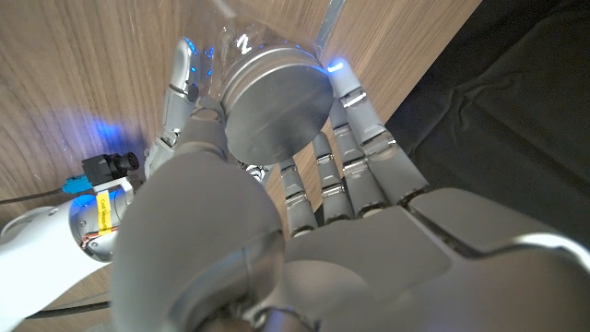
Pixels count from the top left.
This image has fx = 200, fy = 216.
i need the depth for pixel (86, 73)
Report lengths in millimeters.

172 mm

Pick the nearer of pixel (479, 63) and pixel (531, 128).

pixel (531, 128)

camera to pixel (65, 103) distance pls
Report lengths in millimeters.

180 mm

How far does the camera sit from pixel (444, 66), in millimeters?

341 mm

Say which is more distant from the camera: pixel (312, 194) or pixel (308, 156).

pixel (312, 194)

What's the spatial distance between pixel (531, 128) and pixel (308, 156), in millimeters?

305 mm

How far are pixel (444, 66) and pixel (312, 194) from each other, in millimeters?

322 mm

